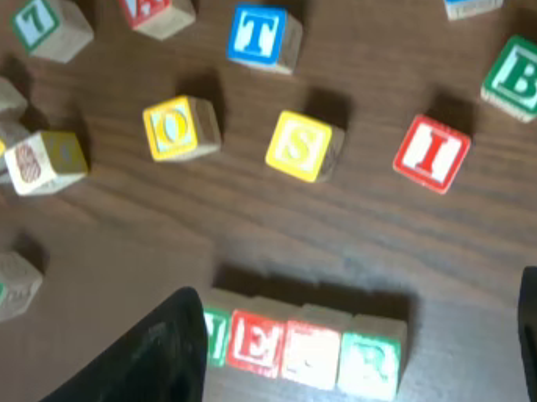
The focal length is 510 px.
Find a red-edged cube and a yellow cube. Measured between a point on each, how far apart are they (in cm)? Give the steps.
Red-edged cube: at (436, 146), depth: about 25.0 cm
Yellow cube: at (307, 141), depth: about 26.6 cm
Offset across the image: about 6.4 cm
Depth offset = 26.6 - 25.0 = 1.6 cm
Total distance = sqrt(offset across the image^2 + depth offset^2) = sqrt(6.4^2 + 1.6^2) = 6.6 cm
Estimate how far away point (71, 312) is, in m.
0.330
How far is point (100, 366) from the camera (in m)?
0.067
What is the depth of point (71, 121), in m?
0.337
